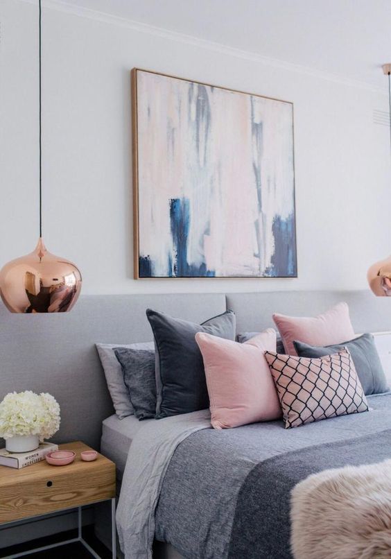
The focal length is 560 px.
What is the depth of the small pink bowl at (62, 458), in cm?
224.2
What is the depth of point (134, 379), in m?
2.555
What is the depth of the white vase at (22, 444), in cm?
225.6
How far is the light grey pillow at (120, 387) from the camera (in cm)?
262.9
